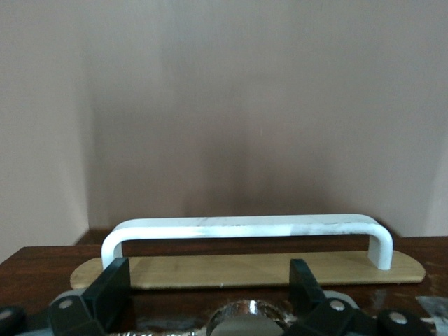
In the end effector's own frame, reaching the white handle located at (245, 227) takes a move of 1 inch right, 1 inch up and 0 inches back.
